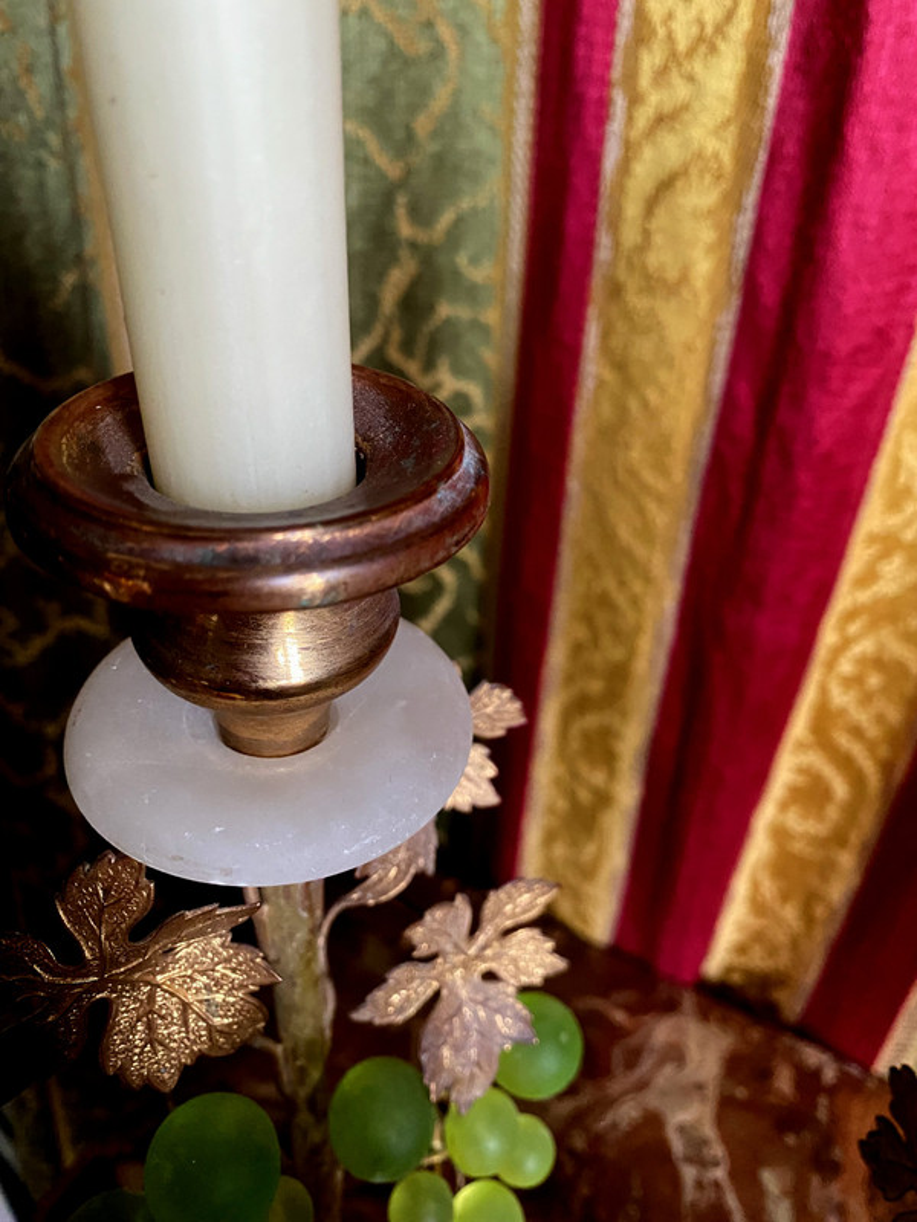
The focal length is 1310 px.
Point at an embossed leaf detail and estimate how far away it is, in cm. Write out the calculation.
Position in the image: (469, 986)
Edge pixels: (430, 1092), (521, 879)
Size in the image = √((521 − 430)² + (1092 − 879)²) = 232 px
True size ≈ 3.3 cm
Distance from the camera = focal length × true size ÷ size in the image = 1310 × 3.3 ÷ 232 = 18.6 cm
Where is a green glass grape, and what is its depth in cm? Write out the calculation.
Position in the image: (381, 1120)
Edge pixels: (375, 1183), (385, 1057)
Size in the image = √((385 − 375)² + (1183 − 1057)²) = 126 px
True size ≈ 1.8 cm
Distance from the camera = focal length × true size ÷ size in the image = 1310 × 1.8 ÷ 126 = 18.7 cm
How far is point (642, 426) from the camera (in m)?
0.223
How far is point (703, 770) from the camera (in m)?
0.248
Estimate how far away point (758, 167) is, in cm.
19.6
